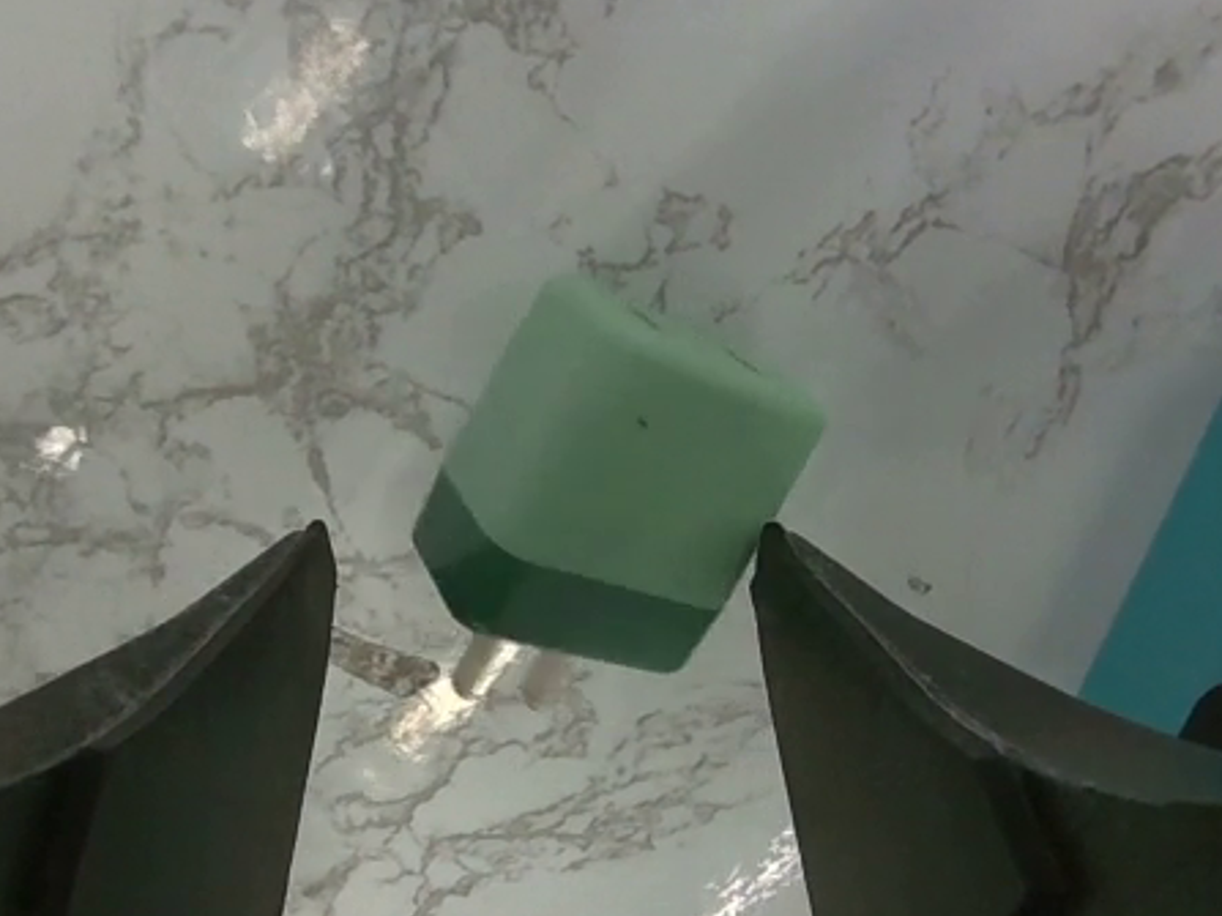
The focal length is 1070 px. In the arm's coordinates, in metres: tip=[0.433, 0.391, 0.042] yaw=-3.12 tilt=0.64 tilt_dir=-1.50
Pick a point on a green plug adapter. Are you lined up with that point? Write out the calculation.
Green plug adapter: at (616, 466)
Where the gripper would land if lowered vertically: (541, 556)
Gap right in the picture ≈ 0.010 m
Gap up in the picture ≈ 0.015 m
Picture right, in the arm's axes = (cos(yaw), sin(yaw)) = (cos(-3.12), sin(-3.12)) = (-1.000, -0.022)
Picture up, in the arm's axes = (-sin(yaw), cos(yaw)) = (0.022, -1.000)
Move = gap right × picture right + gap up × picture up = 0.010 × (-1.000, -0.022) + 0.015 × (0.022, -1.000) = (-0.010, -0.015) m
New position = tip + move = (0.433, 0.391) + (-0.010, -0.015) = (0.423, 0.376) m
Distance to move = √((-0.010)² + (-0.015)²) = 0.018 m
Lined up (within 0.02 m)? 0.018 < 0.02, so yes
